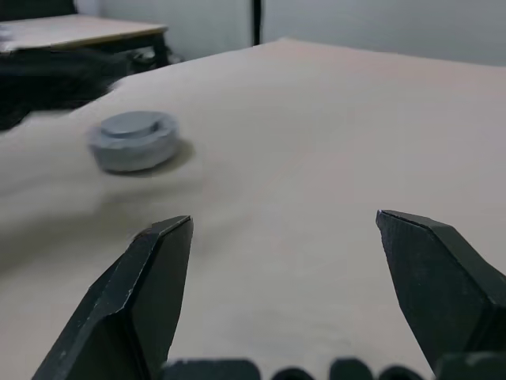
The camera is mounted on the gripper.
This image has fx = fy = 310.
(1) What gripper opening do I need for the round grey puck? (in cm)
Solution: 8.6 cm
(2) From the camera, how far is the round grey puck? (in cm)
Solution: 28.7 cm
